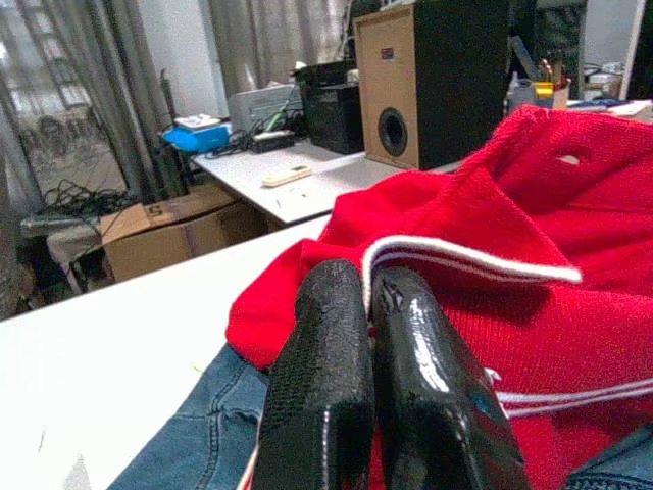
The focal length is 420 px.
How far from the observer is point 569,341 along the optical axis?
10.0 cm

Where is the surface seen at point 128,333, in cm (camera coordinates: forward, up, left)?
(49.8, -10.6, 24.2)

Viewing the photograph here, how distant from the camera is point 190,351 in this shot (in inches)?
17.70

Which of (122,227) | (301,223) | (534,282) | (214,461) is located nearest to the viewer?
(534,282)

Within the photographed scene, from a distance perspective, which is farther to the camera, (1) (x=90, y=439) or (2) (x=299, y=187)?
(2) (x=299, y=187)

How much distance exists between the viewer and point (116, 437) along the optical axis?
0.324 metres

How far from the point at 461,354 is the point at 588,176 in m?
0.084

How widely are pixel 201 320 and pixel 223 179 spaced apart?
2.103 feet

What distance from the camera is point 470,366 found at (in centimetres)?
6.4

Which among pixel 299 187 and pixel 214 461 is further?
pixel 299 187

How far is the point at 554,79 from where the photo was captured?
1078mm

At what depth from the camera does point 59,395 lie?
1.362ft

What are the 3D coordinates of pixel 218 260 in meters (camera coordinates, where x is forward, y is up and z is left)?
(0.656, -0.024, 0.174)

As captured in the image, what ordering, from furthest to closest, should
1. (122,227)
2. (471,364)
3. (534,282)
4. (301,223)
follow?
(122,227), (301,223), (534,282), (471,364)

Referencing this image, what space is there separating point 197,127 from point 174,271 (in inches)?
32.52

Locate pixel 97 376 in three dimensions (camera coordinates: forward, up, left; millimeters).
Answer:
(434, -137, 244)

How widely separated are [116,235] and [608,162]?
4.377ft

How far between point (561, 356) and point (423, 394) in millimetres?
60

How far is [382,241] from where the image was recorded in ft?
0.299

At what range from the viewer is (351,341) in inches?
2.54

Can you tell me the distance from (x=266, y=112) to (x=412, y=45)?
0.700 meters

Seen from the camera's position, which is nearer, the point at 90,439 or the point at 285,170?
the point at 90,439

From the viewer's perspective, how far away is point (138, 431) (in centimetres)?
32.8
